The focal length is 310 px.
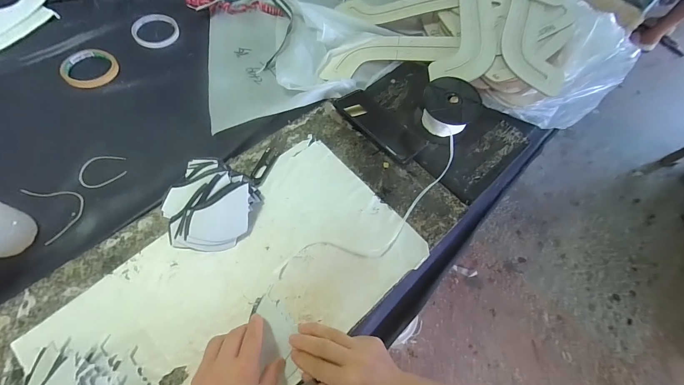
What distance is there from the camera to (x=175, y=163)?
1.615ft

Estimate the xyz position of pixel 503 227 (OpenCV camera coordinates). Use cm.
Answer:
(69.5, 15.0, 134.5)

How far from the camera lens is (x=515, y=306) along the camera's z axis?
47.71 inches

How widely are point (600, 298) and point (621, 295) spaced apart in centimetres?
15.0

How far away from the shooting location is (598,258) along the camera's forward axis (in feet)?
4.637

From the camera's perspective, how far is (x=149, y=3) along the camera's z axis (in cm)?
65.2

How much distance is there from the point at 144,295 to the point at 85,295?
0.070m

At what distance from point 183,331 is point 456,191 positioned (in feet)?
1.417

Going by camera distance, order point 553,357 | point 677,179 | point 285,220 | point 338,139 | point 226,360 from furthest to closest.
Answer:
point 677,179, point 553,357, point 338,139, point 285,220, point 226,360

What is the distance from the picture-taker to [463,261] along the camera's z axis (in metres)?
1.259

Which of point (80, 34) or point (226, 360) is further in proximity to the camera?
point (80, 34)

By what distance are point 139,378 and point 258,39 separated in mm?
593

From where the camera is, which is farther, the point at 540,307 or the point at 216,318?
the point at 540,307

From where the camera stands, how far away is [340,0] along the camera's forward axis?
0.725 metres

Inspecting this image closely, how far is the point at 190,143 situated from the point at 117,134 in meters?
0.128

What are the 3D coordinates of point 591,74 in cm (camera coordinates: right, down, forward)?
(47.9, -22.6, 59.8)

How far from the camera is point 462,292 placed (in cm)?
119.3

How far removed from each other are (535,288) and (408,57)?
113.3 cm

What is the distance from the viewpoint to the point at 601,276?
133.7 centimetres

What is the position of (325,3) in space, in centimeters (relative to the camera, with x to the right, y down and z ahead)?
(-3.9, -43.7, 72.0)

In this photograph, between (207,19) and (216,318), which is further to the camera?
(207,19)

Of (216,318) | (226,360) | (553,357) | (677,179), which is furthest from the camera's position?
(677,179)

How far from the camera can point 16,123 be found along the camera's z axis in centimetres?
50.5
